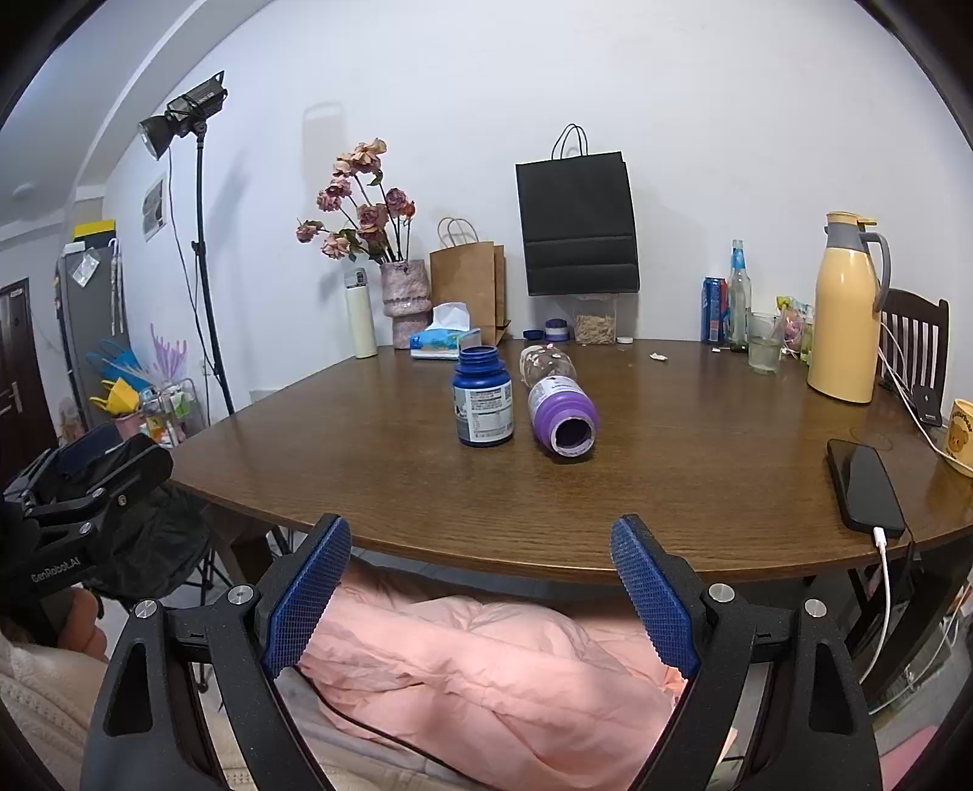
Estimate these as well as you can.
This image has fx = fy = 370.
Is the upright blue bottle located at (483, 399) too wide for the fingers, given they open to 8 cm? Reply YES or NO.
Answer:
NO
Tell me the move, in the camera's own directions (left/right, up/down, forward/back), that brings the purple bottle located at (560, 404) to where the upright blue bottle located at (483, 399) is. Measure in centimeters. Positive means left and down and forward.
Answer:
[+7.2, -0.6, +3.5]
